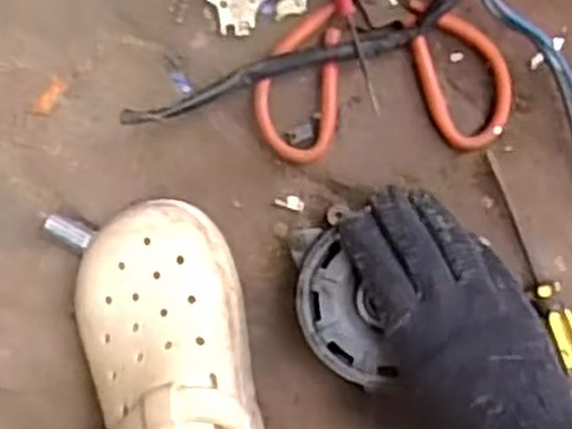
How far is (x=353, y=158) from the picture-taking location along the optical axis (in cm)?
57.7

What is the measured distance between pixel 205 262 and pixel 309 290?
0.07 metres

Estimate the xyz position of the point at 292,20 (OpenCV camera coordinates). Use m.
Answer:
(0.004, -0.127, 0.579)

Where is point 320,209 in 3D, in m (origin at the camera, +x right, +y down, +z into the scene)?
(0.023, -0.003, 0.576)

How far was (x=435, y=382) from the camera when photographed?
46.2 centimetres

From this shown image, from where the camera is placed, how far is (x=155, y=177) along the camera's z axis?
0.59 metres

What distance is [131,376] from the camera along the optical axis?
0.52 m

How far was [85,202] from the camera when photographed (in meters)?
0.59

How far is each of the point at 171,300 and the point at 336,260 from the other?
10.0 cm

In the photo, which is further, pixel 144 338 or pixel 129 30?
pixel 129 30

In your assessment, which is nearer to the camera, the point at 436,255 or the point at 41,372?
the point at 436,255

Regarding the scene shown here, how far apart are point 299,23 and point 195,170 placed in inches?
4.65

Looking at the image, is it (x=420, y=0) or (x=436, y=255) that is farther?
(x=420, y=0)

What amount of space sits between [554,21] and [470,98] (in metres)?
0.07

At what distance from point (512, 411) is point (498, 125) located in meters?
0.19

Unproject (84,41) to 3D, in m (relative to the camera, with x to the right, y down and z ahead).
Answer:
(-0.138, -0.118, 0.598)

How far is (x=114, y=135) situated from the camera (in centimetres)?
59.2

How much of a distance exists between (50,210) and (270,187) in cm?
15.0

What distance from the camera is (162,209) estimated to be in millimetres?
534

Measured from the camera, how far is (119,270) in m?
0.53

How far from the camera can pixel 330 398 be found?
0.57 metres
